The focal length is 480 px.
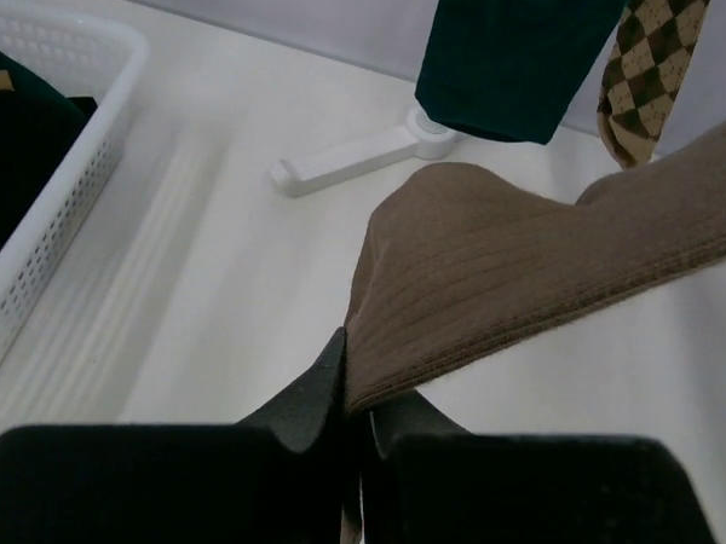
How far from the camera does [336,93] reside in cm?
54.8

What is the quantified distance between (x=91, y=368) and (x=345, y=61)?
0.460 metres

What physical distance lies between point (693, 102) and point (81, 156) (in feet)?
2.124

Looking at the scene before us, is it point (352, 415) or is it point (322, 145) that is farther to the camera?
point (322, 145)

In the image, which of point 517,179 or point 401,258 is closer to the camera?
point 401,258

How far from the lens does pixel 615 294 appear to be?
0.063m

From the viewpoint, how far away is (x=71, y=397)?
0.322m

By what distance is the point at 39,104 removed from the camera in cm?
37.2

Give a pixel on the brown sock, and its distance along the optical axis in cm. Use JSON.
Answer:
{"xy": [522, 262], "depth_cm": 8.3}

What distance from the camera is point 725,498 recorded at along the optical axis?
36.4 cm

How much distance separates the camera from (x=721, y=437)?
0.392 metres

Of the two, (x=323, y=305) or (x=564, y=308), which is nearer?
(x=564, y=308)

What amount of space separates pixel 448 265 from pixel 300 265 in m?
0.325

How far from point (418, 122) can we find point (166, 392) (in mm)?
354

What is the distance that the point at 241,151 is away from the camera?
47.3cm

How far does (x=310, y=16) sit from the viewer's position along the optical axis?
574 millimetres

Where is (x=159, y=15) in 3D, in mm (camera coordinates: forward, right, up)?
(571, -248, 312)

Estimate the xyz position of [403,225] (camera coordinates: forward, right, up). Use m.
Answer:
(0.120, 0.010, 0.012)
